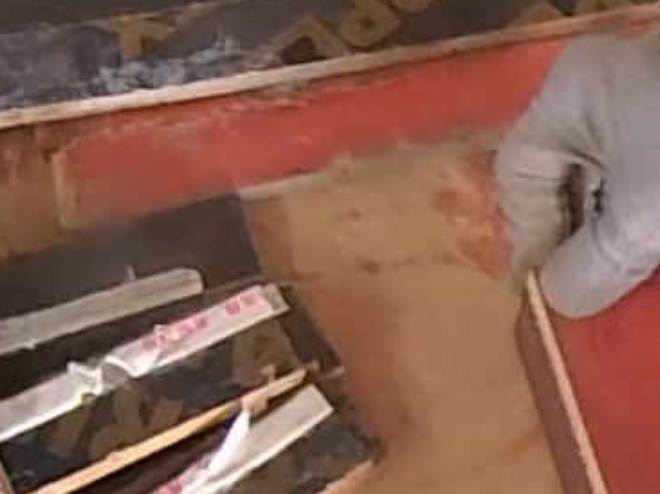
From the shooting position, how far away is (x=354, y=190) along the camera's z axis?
0.502 metres

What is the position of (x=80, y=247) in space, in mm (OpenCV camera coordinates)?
(-104, 0, 476)

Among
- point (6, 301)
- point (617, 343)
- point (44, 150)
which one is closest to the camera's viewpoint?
point (617, 343)

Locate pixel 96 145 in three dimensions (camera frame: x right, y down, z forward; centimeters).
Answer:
(-10.3, -4.5, 49.8)

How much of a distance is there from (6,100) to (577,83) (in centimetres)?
25.4

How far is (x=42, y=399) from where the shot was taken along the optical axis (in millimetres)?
417

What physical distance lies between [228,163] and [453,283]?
0.366 ft

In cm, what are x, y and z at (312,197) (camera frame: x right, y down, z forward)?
(-0.7, -2.2, 49.7)

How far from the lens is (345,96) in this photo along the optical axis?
51.1cm

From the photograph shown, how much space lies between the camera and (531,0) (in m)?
0.521

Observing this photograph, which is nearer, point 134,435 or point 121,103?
point 134,435

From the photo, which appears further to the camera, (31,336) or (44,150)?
(44,150)

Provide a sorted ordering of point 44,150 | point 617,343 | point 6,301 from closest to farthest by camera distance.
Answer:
point 617,343 → point 6,301 → point 44,150

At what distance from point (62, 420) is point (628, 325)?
207mm

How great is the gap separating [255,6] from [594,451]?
0.256 meters

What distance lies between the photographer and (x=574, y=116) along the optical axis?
0.383 meters

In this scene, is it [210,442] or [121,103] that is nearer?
[210,442]

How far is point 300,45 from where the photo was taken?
1.681 ft

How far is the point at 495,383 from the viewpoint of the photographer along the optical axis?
18.31 inches

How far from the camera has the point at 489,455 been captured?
17.57 inches

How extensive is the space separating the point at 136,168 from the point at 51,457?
0.138 meters

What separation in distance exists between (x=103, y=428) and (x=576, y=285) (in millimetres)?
177

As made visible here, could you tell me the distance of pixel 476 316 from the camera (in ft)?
1.568
